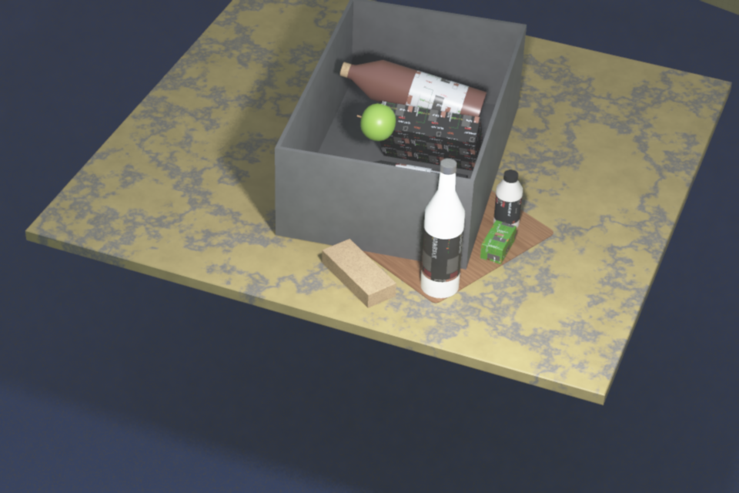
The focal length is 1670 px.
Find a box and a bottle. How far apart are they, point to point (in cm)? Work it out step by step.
Box: pixel (498, 242), depth ~ 337.5 cm
Bottle: pixel (413, 88), depth ~ 353.6 cm
Gap in the image plane ~ 36.6 cm
Depth gap = 353.6 - 337.5 = 16.1 cm
Total distance = sqrt(gap in the image plane**2 + depth gap**2) = sqrt(36.6**2 + 16.1**2) = 40.0 cm
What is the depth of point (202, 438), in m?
4.137
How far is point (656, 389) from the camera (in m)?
4.321
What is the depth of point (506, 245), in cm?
337.5
